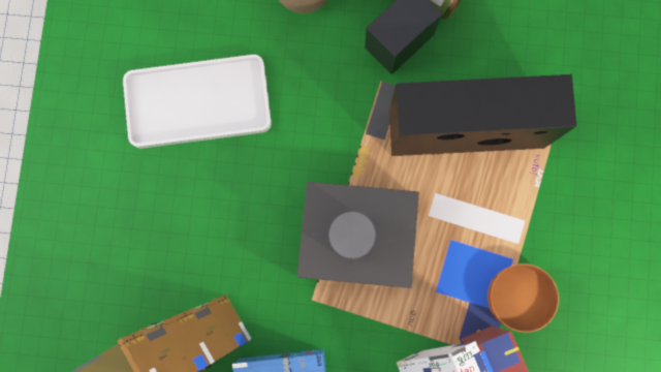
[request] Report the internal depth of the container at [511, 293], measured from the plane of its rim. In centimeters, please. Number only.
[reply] 2
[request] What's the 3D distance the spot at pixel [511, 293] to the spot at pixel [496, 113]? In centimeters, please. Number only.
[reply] 21
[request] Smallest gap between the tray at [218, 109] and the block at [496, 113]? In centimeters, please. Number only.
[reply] 13
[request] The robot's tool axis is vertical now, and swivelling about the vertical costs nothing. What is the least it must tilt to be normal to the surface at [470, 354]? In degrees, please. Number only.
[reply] 26
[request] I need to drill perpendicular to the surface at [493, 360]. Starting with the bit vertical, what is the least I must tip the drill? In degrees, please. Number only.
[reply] 0
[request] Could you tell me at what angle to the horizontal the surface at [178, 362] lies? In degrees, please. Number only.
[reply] 71
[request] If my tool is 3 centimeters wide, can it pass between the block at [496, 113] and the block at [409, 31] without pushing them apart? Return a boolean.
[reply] True
